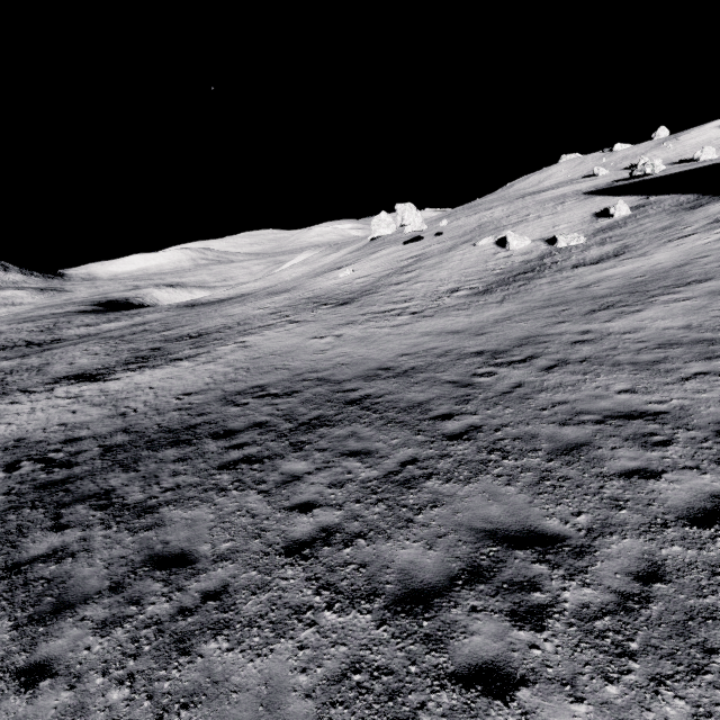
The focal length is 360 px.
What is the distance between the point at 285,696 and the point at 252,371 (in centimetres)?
1514

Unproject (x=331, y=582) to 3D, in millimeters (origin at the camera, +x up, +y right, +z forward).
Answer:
(-3204, -414, 5191)

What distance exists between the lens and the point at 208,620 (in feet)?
16.5

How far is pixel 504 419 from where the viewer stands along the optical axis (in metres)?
8.34

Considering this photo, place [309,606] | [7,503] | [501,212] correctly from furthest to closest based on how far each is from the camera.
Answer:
[501,212], [7,503], [309,606]

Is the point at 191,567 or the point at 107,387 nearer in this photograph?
the point at 191,567

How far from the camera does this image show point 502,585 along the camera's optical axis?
4582mm

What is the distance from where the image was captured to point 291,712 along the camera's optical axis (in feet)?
12.3

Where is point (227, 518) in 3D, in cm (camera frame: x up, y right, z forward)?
(-315, -263, 718)

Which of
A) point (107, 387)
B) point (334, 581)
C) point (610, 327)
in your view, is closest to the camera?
point (334, 581)

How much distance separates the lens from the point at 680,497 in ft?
17.0

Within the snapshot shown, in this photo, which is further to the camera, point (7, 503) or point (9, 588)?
point (7, 503)

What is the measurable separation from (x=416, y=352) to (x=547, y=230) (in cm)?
2235

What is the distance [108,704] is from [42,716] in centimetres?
82

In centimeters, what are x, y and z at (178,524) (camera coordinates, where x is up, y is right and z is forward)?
(-335, -369, 731)

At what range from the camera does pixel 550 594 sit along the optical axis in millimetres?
4336

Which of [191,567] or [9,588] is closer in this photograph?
[191,567]

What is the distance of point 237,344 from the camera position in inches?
1008

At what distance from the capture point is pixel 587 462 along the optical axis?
631cm

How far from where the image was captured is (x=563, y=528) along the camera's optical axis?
17.0 feet

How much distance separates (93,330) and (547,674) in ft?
271

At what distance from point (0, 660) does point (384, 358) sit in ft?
40.9

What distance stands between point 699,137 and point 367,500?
114812 millimetres
